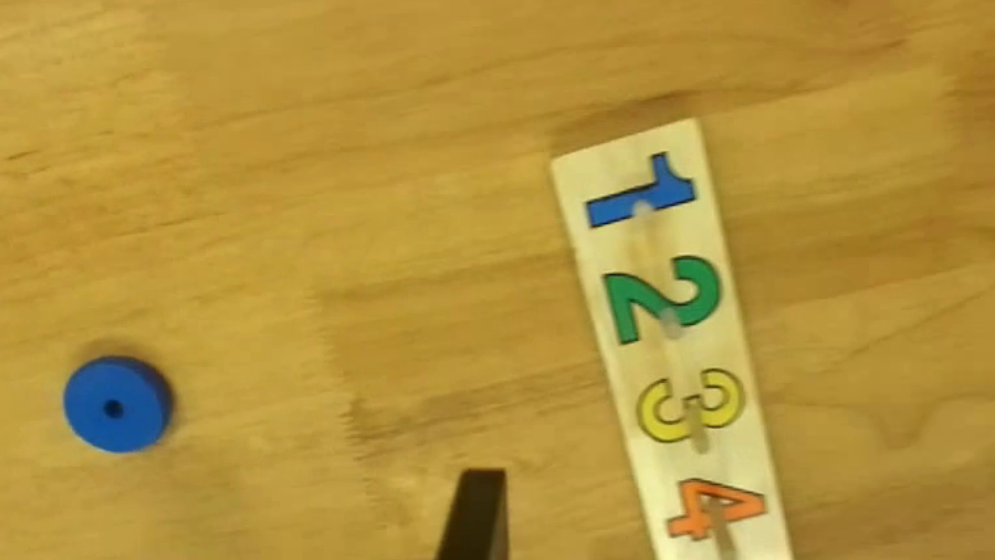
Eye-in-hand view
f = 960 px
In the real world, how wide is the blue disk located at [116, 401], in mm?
41
